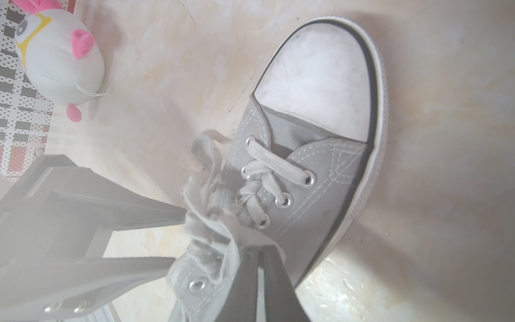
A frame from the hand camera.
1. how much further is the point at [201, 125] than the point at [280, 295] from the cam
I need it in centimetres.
12.3 centimetres
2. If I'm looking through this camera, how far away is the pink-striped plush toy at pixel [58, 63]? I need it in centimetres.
24.5 centimetres
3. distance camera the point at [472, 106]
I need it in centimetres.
9.2 centimetres
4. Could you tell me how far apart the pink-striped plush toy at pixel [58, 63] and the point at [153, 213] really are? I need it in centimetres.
27.0 centimetres
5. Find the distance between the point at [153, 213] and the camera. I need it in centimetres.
14.0 centimetres
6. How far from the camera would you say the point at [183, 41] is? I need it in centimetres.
20.8 centimetres
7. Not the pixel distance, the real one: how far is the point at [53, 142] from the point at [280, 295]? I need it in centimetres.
61.2 centimetres
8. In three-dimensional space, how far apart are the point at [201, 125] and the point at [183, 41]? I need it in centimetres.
9.9 centimetres
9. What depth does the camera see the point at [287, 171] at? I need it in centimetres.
9.6 centimetres
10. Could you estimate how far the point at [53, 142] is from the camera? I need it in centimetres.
42.6 centimetres
